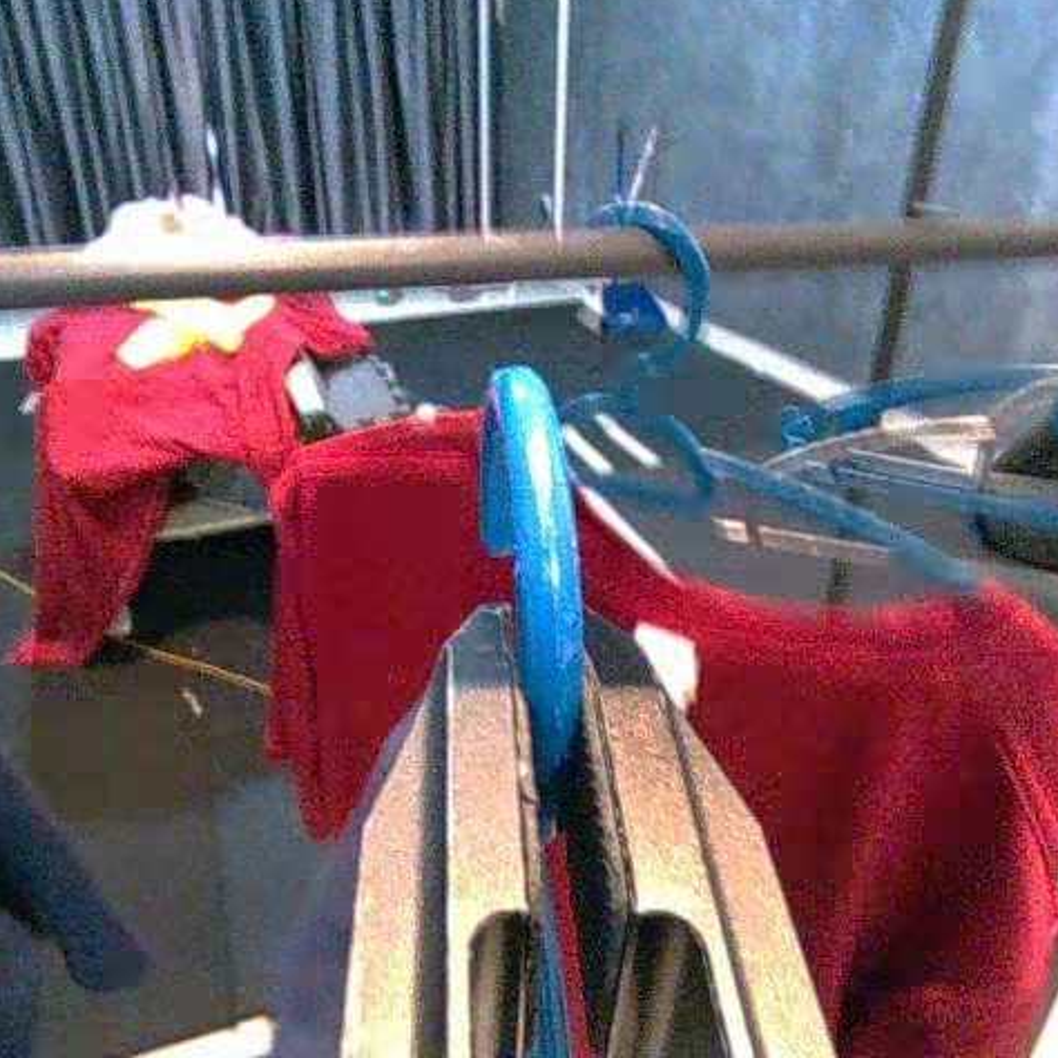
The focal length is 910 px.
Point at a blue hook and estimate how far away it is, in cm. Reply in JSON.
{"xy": [527, 501], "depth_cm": 8.5}
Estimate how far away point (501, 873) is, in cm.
6.8
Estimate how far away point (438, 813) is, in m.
0.074
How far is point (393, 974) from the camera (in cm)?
6.3
